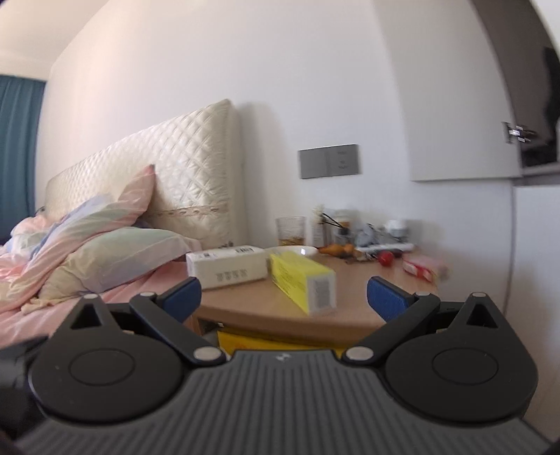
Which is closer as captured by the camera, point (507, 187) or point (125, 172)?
point (507, 187)

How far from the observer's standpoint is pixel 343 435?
0.107 feet

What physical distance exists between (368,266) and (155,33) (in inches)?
54.49

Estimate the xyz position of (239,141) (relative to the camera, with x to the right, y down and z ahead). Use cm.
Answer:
(-14.5, -24.1, 80.0)

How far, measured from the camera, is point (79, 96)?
1285 mm

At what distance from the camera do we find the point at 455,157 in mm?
564

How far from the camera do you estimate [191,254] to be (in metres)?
0.45

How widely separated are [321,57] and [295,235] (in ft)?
1.79

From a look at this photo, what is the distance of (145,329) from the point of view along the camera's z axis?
0.07 meters

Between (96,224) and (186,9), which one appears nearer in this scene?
(96,224)

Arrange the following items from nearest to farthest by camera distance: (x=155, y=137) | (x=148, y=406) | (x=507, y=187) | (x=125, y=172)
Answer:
1. (x=148, y=406)
2. (x=507, y=187)
3. (x=155, y=137)
4. (x=125, y=172)

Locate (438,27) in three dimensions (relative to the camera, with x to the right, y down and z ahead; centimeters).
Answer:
(45.5, -56.1, 51.5)

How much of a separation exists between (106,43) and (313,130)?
5.353 ft

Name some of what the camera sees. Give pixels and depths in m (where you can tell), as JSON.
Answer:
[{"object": "glass", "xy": [291, 231]}, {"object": "yellow box", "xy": [303, 280], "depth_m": 0.307}, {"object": "red ball", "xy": [385, 259], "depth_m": 0.471}, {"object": "quilted headboard", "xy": [168, 182], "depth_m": 0.775}]

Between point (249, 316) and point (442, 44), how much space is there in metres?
0.83

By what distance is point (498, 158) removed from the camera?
1.670ft

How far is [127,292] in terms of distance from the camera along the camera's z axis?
0.44 meters

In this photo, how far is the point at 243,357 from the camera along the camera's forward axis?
0.06m
